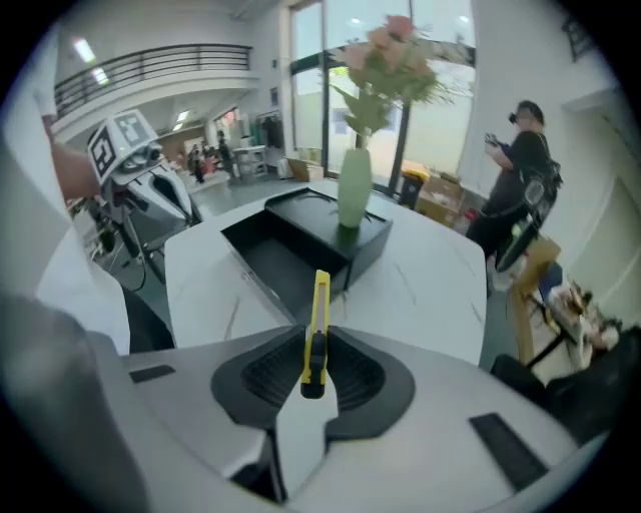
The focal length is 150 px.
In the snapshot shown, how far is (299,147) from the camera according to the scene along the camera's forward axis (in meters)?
3.252

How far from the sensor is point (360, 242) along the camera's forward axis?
9.09 inches

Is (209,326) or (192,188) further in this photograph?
(192,188)

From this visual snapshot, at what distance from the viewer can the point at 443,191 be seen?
59.58 inches

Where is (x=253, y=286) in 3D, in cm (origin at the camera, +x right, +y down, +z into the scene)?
(-11.3, 5.7, 24.9)

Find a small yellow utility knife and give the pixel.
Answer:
[318, 320]

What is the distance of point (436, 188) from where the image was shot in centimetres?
157.4

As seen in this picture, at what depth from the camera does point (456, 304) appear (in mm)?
220

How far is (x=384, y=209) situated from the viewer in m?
0.479

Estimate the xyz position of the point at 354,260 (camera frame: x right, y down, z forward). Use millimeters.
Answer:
(49, 9, 207)

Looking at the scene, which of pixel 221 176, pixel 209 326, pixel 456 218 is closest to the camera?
pixel 209 326

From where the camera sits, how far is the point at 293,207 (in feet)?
1.044

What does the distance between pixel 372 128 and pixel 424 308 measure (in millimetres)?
282

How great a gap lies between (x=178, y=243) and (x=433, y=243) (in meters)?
0.695

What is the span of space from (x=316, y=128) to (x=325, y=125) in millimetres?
214

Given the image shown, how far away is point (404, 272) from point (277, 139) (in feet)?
13.195

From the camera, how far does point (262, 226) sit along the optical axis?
344 millimetres

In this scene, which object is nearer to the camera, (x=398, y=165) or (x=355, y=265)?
(x=355, y=265)
